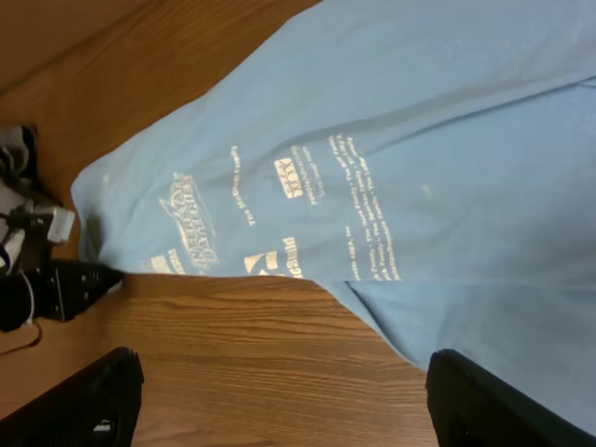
The Euclidean distance from the gripper fingertips to the blue fabric at column 426, row 162 is 292 mm.
